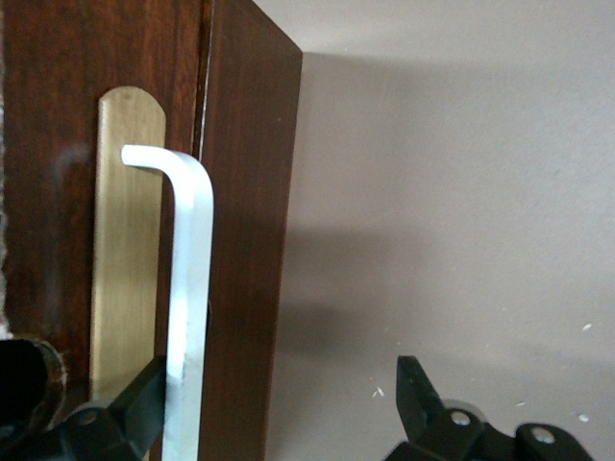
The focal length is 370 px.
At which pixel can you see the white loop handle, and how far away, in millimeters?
(188,289), 133 millimeters

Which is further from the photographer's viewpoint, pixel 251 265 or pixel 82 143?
pixel 251 265

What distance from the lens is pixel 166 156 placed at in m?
0.13

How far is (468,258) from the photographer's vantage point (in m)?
0.23

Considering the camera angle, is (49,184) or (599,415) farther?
(599,415)

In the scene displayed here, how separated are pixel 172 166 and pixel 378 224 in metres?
0.16

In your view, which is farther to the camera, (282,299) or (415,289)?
(282,299)

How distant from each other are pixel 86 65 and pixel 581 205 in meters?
0.25

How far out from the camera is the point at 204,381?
0.660ft

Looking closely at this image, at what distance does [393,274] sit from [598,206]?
0.12m

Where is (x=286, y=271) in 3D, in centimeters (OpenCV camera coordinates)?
(-1.8, 2.8, 28.5)

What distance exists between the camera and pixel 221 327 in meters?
0.21

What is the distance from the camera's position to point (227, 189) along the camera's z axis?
200 millimetres

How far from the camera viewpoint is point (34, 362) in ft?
0.41

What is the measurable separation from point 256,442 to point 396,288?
0.522 ft

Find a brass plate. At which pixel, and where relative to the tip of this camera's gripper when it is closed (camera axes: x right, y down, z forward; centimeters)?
[124, 239], offset (-6.1, -6.0, -2.1)

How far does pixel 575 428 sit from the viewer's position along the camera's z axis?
0.715 feet

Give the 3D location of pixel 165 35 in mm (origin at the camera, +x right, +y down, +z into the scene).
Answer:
(-59, -81, 150)

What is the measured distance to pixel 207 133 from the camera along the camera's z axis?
17.7 cm
